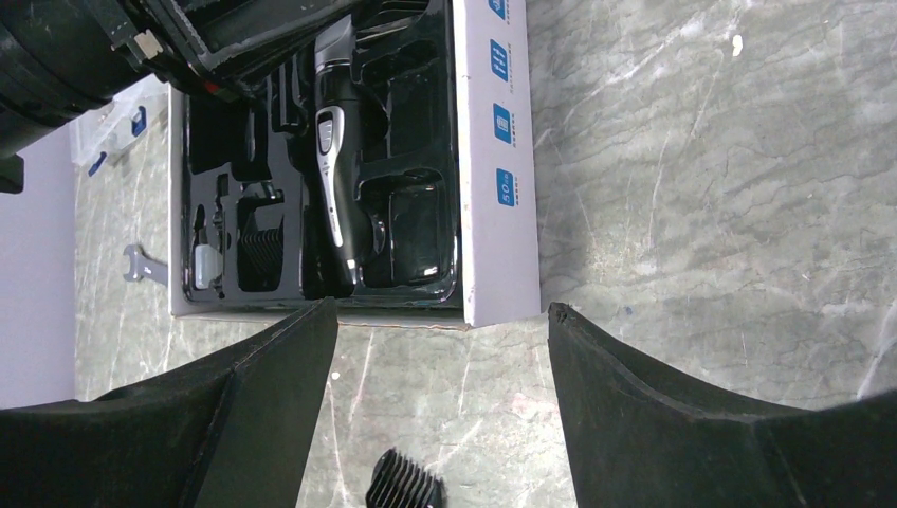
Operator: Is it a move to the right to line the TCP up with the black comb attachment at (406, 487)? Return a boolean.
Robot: false
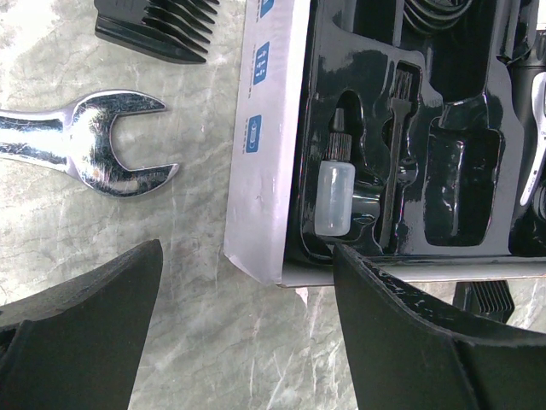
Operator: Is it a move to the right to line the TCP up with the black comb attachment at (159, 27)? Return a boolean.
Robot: false
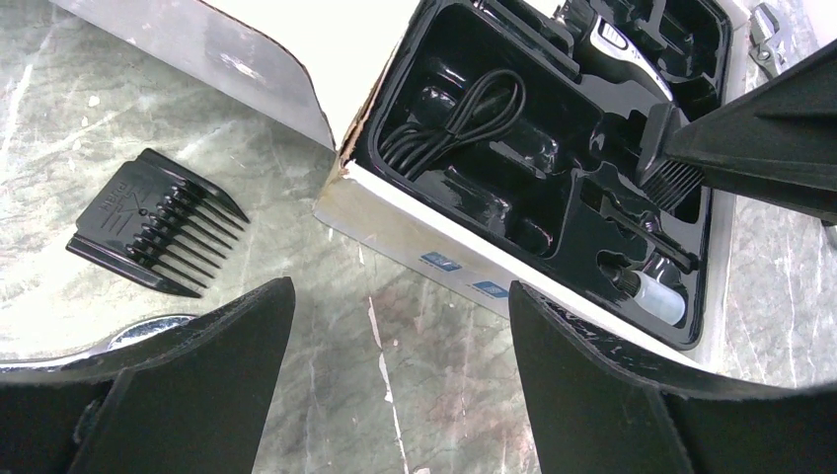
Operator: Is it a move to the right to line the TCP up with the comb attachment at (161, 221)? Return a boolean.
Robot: false
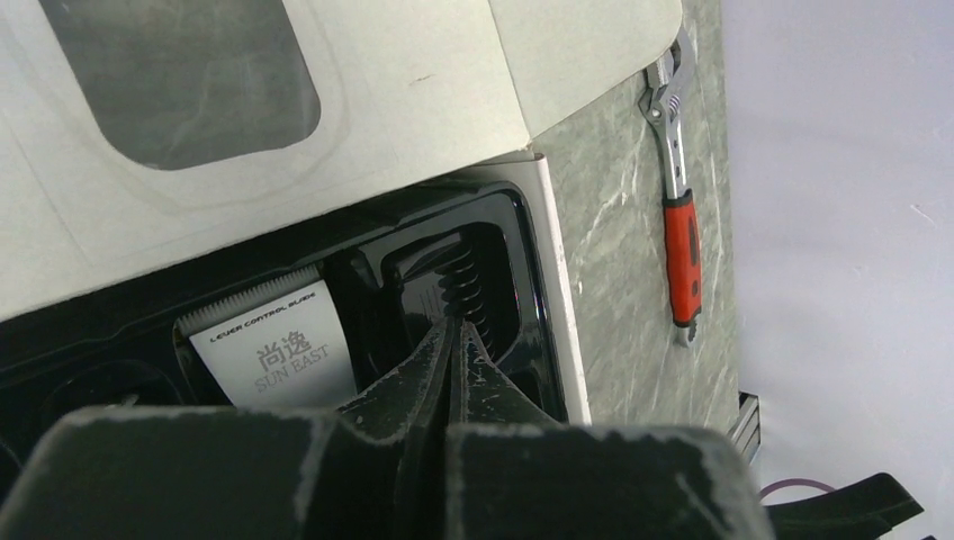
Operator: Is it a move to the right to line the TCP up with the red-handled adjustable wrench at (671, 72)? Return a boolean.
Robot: true
